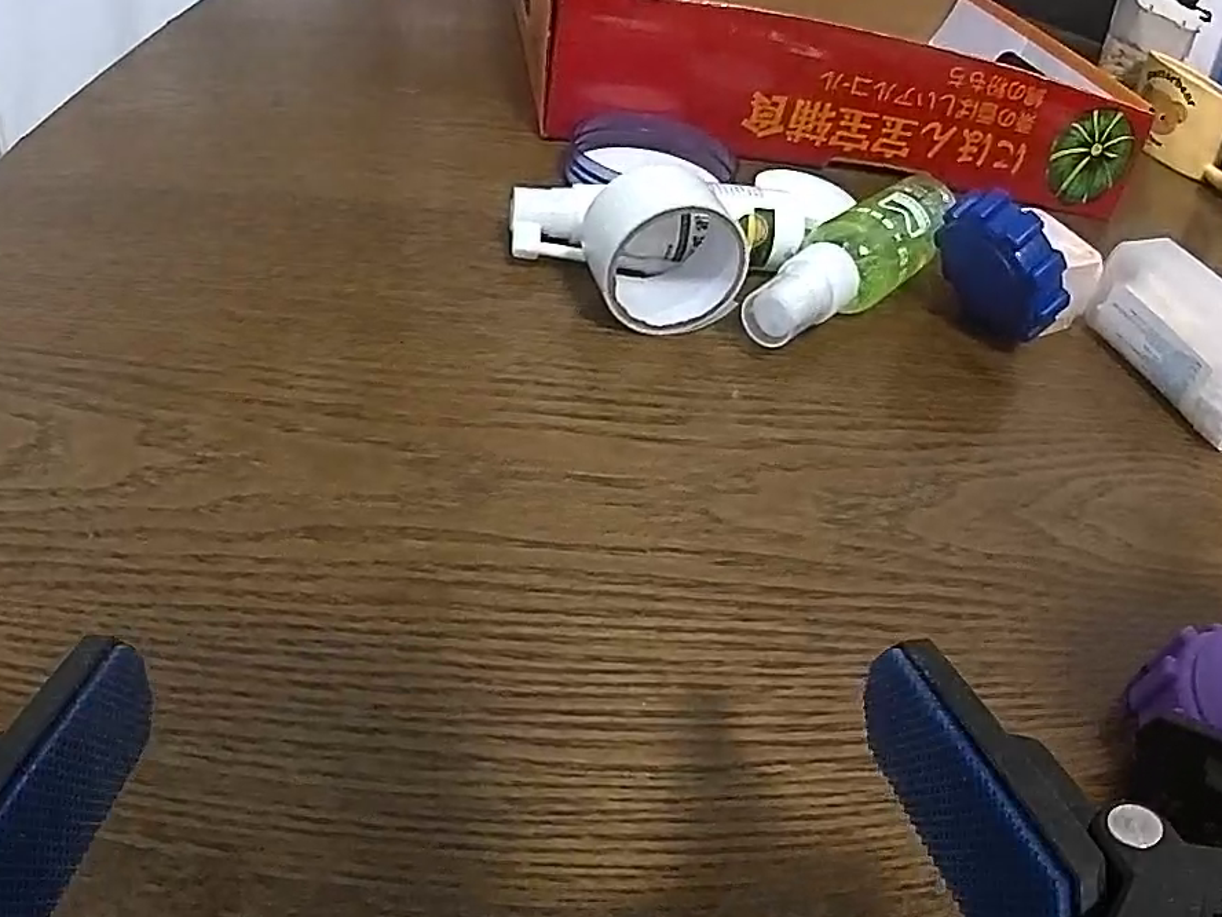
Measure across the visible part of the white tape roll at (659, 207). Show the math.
Physical span ≈ 5.0 cm
Edge pixels: (627, 173), (704, 325)
Apparent span = √((704 − 627)² + (325 − 173)²) = 170 px
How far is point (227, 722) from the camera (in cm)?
14.3
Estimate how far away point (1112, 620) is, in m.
0.17
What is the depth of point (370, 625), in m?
0.16
